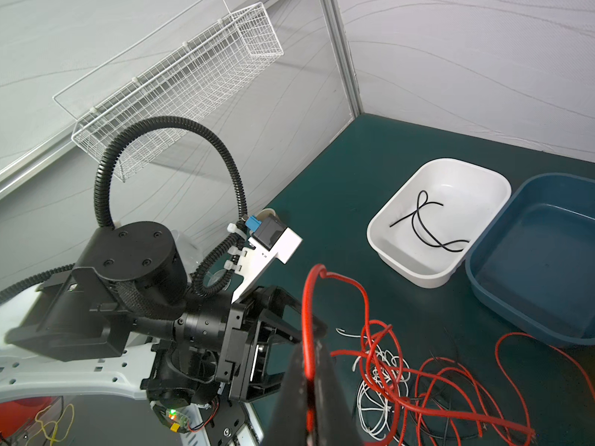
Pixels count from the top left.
How far into the scene is the surface at (351, 116), counting from the camera?
A. 59.9 inches
B. 33.9 inches

B

Could you estimate how far the surface at (209, 220) is from the camera?
A. 174.1 inches
B. 94.8 inches
C. 28.1 inches
D. 51.6 inches

C

Camera-to-surface at (588, 285) range?
A. 8.9 inches
B. 30.0 inches
C. 13.4 inches
D. 20.0 inches

C

Report the point-to-point distance between the surface at (319, 213) and the surface at (512, 95).
A. 18.5 inches
B. 30.3 inches

A

Which sits further from the lens, the surface at (512, 95) or the surface at (473, 314)?
A. the surface at (473, 314)
B. the surface at (512, 95)

B

Between the surface at (588, 285) and the surface at (351, 116), how far is it?
A. 45.4 inches
B. 28.3 inches

B

Let me know the depth of the surface at (319, 213).
A. 6.8 inches
B. 25.7 inches
C. 13.2 inches

B

Find the depth of the surface at (389, 106).
A. 29.5 inches
B. 58.3 inches

A

